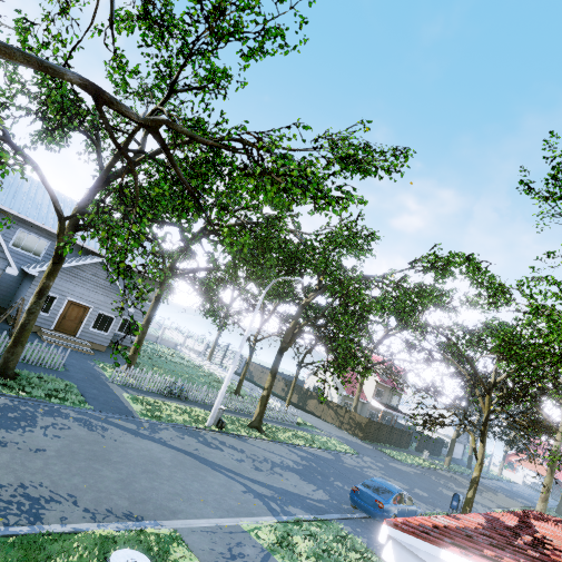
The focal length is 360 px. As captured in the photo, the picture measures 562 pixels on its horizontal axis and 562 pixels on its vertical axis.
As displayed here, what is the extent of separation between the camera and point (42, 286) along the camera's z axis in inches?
528

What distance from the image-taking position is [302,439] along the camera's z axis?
81.0 feet

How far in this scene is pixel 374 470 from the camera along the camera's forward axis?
25.4 m

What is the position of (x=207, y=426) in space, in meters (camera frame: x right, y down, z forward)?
(-3.79, 7.43, 18.32)

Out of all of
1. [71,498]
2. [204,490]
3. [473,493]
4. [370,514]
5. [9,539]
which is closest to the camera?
[9,539]

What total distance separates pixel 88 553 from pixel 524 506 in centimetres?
4802

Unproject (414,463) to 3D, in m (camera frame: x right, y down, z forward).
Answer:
(13.27, 18.21, 36.79)

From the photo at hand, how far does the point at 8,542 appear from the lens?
20.5 feet

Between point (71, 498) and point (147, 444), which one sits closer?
point (71, 498)

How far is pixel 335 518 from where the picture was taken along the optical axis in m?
13.8

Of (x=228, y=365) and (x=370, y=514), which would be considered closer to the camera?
(x=370, y=514)

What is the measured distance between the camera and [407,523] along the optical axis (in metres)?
3.71

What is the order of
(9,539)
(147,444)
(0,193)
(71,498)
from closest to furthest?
(9,539) → (71,498) → (147,444) → (0,193)

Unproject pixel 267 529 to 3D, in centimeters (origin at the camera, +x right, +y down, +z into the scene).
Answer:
(-41, 707, 1040)

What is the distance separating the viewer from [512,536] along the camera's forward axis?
4.62 meters

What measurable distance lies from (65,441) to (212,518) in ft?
16.1

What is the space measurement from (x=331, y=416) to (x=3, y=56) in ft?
136

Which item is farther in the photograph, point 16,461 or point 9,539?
point 16,461

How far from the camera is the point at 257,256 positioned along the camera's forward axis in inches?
748

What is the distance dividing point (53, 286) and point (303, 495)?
18.7 meters

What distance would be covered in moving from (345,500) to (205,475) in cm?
741

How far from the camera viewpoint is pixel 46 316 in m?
21.8

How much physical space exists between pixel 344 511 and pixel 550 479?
32046mm
